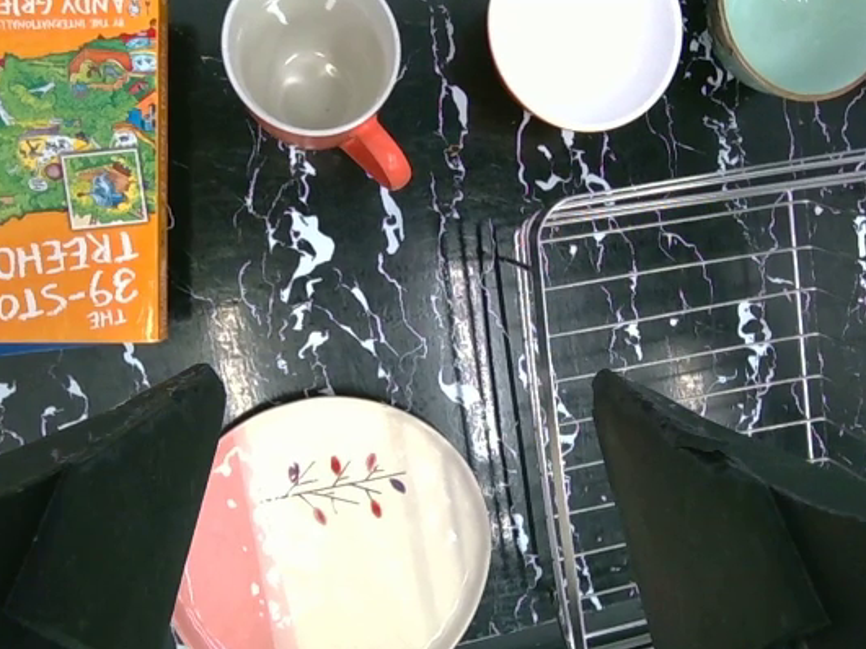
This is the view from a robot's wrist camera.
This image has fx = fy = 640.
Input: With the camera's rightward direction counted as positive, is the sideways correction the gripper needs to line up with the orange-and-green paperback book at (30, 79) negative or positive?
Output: Negative
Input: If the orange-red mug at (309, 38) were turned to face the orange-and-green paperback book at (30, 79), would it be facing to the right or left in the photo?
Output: Left
